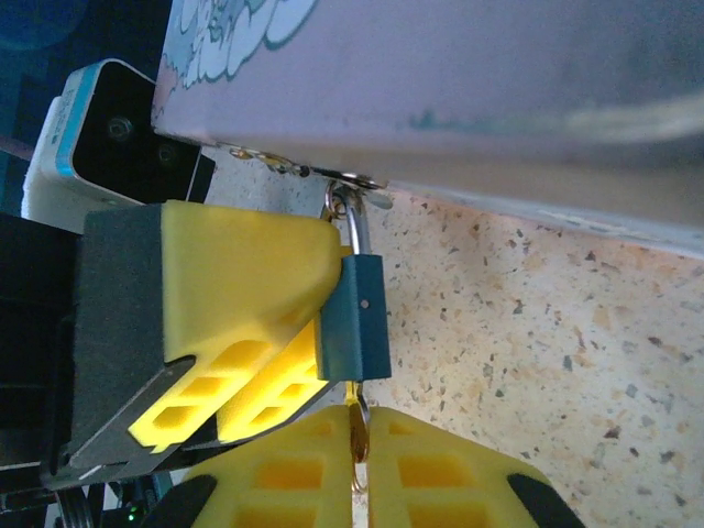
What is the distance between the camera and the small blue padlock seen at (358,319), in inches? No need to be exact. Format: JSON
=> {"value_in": 3}
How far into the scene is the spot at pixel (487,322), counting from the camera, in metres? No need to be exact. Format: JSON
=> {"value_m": 0.11}
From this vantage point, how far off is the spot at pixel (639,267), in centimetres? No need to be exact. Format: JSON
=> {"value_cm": 8}
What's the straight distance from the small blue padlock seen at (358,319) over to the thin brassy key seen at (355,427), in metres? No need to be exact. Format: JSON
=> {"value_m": 0.02}
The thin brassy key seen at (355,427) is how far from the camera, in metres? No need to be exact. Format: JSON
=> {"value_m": 0.08}
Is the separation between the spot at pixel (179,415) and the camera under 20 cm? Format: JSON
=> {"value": true}
